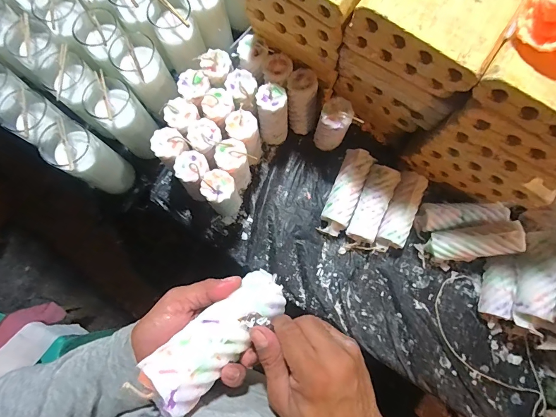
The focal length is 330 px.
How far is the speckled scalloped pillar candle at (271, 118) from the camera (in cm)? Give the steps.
Opposite edges: (271, 83), (272, 145)
Real size ≈ 11.3 cm
Size in pixels = √((272 - 271)² + (145 - 83)²) = 62 px
Distance = focal length · real size / size in pixels = 330 · 11.3 / 62 = 60.1 cm
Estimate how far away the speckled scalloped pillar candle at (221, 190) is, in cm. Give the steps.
Opposite edges: (206, 172), (238, 213)
Real size ≈ 8.9 cm
Size in pixels = √((238 - 206)² + (213 - 172)²) = 52 px
Distance = focal length · real size / size in pixels = 330 · 8.9 / 52 = 56.5 cm
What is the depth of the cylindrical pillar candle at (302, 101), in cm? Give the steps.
Opposite edges: (303, 68), (300, 135)
Real size ≈ 12.3 cm
Size in pixels = √((303 - 300)² + (135 - 68)²) = 67 px
Distance = focal length · real size / size in pixels = 330 · 12.3 / 67 = 60.6 cm
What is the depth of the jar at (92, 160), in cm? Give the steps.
Opposite edges: (42, 132), (134, 183)
Real size ≈ 18.0 cm
Size in pixels = √((134 - 42)² + (183 - 132)²) = 105 px
Distance = focal length · real size / size in pixels = 330 · 18.0 / 105 = 56.6 cm
